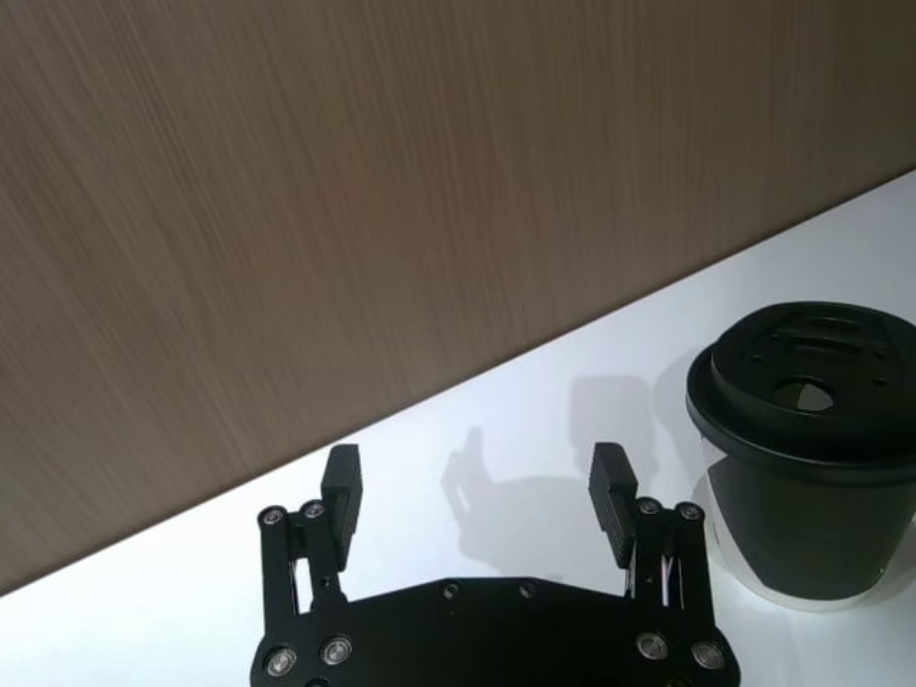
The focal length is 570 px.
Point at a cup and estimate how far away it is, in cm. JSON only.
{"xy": [803, 394], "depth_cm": 19.4}
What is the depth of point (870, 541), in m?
0.198
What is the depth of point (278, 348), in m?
0.362
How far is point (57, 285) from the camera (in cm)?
29.4
